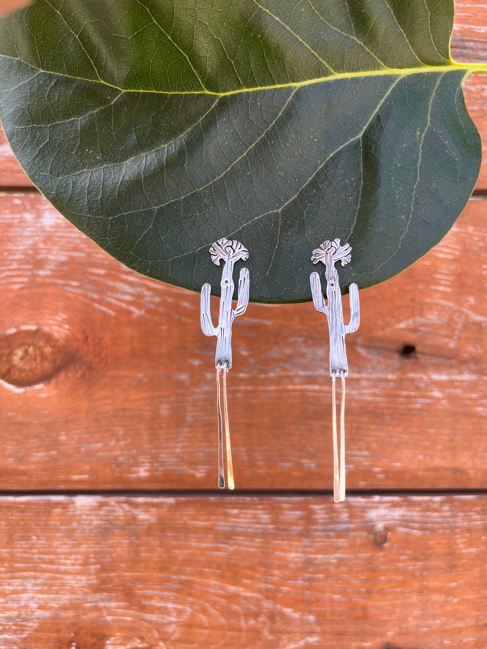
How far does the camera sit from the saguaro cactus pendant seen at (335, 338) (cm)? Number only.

16.4

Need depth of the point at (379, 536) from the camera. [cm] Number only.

22.7

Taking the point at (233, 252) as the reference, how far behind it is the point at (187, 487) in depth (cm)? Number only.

5.3

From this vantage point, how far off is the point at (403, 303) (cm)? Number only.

22.9

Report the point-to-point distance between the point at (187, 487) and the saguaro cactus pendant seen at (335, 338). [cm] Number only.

9.9

